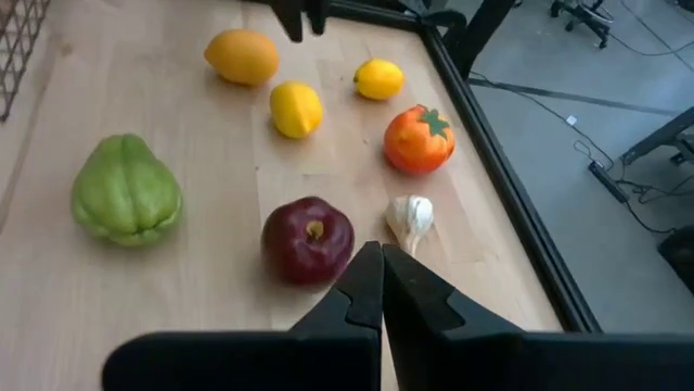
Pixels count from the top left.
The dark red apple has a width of 6.7 cm.
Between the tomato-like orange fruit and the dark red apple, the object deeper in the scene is the tomato-like orange fruit.
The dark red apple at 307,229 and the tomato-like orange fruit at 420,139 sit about 18.6 cm from each other.
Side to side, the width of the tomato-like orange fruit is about 7.6 cm.
